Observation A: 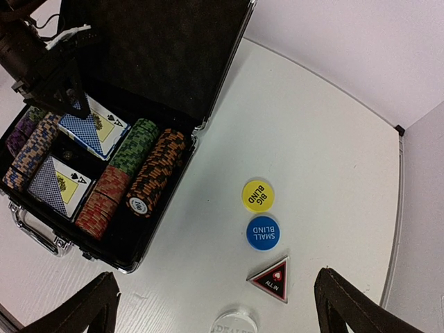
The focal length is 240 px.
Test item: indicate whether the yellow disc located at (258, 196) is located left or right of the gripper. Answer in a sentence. That's right.
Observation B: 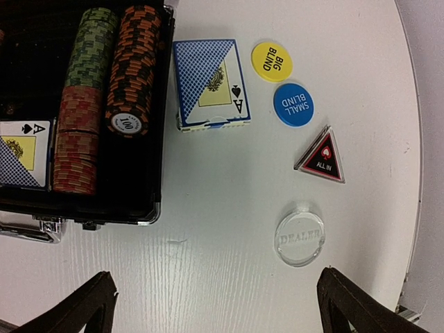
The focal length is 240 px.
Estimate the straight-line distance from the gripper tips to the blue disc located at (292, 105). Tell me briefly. 214 millimeters.
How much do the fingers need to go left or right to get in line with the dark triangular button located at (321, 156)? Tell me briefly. 120 millimeters right.
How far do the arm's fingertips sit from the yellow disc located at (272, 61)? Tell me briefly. roughly 239 millimeters
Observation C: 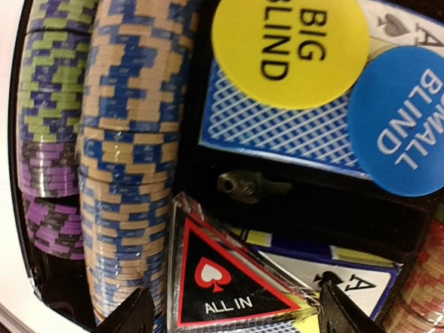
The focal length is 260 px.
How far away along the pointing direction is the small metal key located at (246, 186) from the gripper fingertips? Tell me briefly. About 34 millimeters, forward only.
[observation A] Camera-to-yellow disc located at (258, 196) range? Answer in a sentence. I'd estimate 350 millimeters.
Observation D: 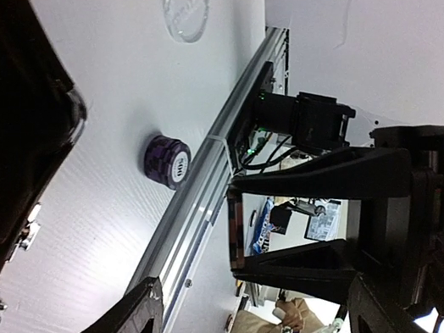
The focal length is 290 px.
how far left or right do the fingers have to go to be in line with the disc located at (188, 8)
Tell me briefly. Looks like 59 millimeters left.
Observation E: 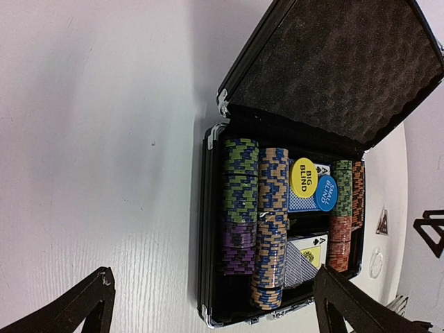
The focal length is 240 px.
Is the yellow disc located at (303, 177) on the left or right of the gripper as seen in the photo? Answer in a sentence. For the yellow disc located at (303, 177), it's right.
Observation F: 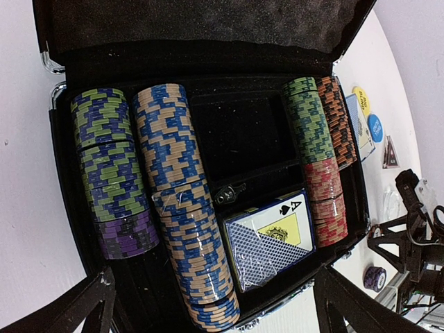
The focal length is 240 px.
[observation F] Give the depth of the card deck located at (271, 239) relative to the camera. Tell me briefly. Somewhere near 192 millimeters.
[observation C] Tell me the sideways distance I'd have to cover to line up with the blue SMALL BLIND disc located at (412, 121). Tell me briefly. Estimate: 56 millimeters right.
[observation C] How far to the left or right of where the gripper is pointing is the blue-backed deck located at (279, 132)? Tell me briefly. 15 millimeters right, more or less.
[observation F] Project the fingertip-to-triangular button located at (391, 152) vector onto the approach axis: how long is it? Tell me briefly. Around 268 millimeters forward.
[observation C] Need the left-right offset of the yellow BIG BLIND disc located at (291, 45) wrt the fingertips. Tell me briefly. Just about 18 millimeters right.
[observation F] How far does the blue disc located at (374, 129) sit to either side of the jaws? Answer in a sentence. My estimate is 269 millimeters right.
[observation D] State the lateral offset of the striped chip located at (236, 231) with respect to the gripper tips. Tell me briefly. Roughly 9 millimeters left.
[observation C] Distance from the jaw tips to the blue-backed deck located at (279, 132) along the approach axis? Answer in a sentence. That'd be 20 millimeters.
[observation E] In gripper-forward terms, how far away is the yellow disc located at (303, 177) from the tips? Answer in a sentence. The yellow disc located at (303, 177) is 182 millimeters ahead.
